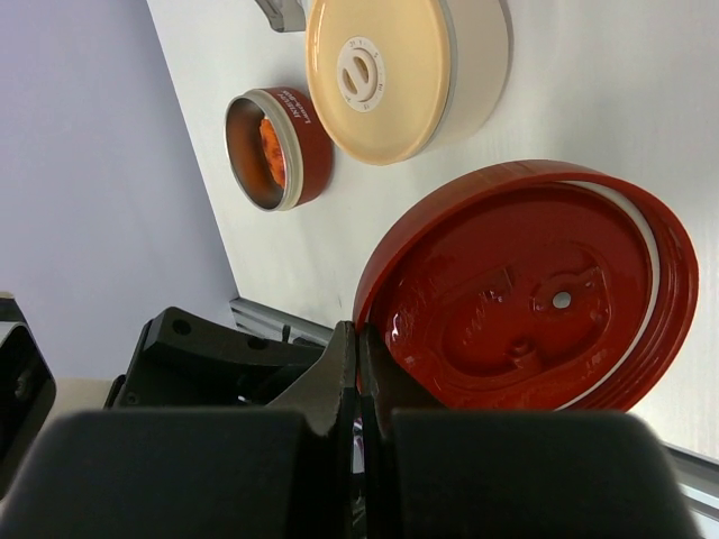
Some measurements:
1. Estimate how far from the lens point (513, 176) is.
About 0.120 m
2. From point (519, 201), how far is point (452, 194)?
About 0.023 m
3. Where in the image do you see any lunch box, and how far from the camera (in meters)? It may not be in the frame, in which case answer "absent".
(393, 67), 0.244 m
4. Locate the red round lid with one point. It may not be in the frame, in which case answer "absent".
(528, 303)
